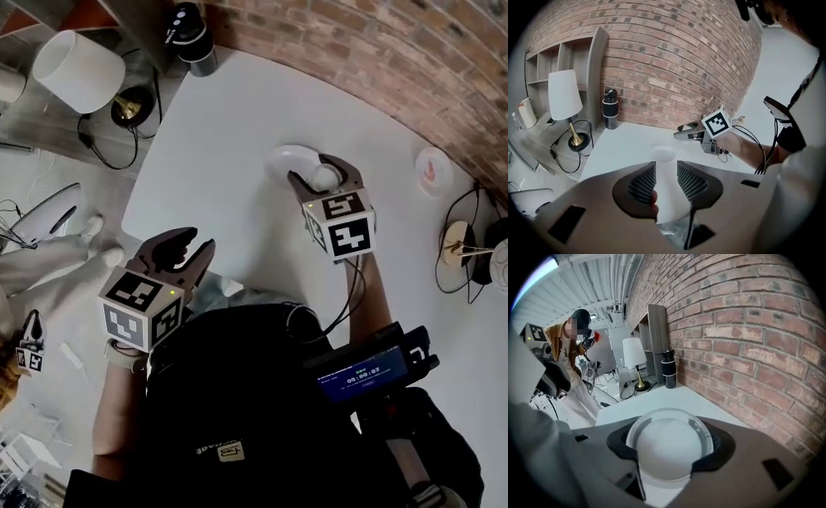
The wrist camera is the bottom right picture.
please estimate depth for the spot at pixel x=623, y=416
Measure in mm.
approximately 334 millimeters
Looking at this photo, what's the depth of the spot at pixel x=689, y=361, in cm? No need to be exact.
approximately 43 centimeters
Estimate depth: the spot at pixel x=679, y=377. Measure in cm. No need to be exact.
approximately 57 centimeters
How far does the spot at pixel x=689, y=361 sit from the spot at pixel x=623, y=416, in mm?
approximately 477 millimeters
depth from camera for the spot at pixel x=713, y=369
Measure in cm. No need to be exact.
approximately 31 centimeters
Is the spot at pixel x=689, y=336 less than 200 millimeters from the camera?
no
